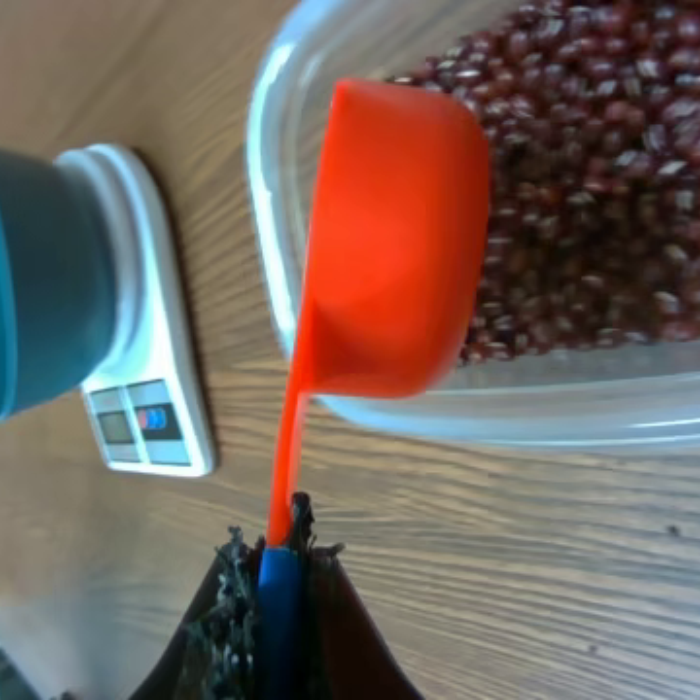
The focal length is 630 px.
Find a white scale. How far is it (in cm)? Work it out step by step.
Position in the image: (142, 389)
Edge pixels: (94, 147), (158, 473)
Size in the image = √((158 - 94)² + (473 - 147)²) = 332 px
Actual size ≈ 21.1 cm
Distance = focal length × actual size / size in the image = 630 × 21.1 / 332 = 40.0 cm
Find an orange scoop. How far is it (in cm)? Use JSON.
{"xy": [403, 191], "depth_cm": 11.1}
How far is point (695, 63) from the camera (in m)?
0.14
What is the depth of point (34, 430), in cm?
70.0
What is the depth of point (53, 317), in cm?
33.2
